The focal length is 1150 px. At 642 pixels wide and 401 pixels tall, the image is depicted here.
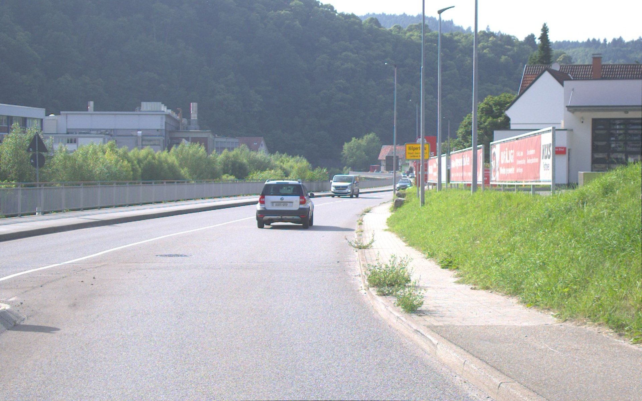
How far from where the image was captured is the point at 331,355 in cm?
1039

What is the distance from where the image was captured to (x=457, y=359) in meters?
9.30

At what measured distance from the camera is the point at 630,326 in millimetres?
10138

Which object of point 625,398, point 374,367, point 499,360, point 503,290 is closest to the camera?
point 625,398

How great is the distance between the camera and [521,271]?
15.0m

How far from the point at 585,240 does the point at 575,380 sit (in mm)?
6778

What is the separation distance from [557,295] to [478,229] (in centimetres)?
928

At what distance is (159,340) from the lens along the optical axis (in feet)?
37.9

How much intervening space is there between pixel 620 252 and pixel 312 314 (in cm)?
362

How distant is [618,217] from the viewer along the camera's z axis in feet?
49.1

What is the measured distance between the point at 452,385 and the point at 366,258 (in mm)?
14615

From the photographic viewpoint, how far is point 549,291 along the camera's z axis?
12.9 metres

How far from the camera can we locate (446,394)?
8.39 m

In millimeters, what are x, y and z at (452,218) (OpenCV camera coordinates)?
(3126, 518, 26808)

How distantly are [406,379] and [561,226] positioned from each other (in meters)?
8.12

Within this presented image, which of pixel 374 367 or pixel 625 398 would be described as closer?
pixel 625 398

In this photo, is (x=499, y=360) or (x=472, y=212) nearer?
(x=499, y=360)

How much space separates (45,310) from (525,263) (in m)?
6.34

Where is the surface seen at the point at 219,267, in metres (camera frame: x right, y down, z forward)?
(-1.84, 1.30, 21.09)

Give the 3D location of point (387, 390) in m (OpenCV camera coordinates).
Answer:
(0.51, 1.44, 8.55)

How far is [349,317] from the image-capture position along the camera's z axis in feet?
43.5

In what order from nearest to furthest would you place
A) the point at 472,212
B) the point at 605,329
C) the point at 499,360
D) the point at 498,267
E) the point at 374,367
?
the point at 499,360, the point at 374,367, the point at 605,329, the point at 498,267, the point at 472,212

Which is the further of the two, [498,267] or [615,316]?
[498,267]
